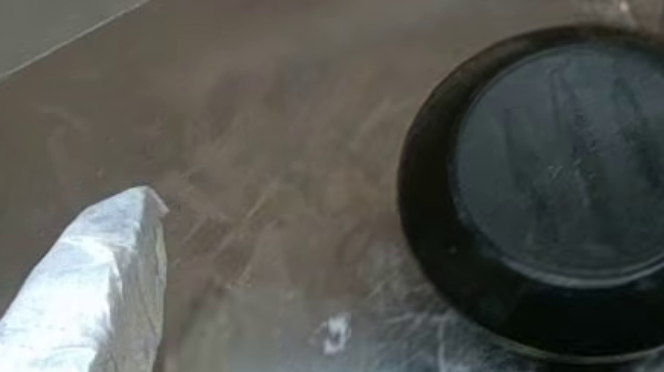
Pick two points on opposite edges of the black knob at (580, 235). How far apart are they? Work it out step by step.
Actual span ≈ 4.0 cm
Opposite edges: (568, 359), (601, 27)
Span in the image = √((601 - 568)² + (359 - 27)²) = 334 px
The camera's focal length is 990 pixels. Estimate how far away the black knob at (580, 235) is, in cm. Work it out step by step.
Distance from the camera = focal length · actual span / span in the image = 990 · 4.0 / 334 = 11.9 cm
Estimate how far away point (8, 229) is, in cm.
12.7
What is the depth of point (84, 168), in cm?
12.3
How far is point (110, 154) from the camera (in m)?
0.123
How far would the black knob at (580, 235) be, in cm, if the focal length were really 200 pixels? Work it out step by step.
Distance from the camera = focal length · actual span / span in the image = 200 · 4.0 / 334 = 2.4 cm
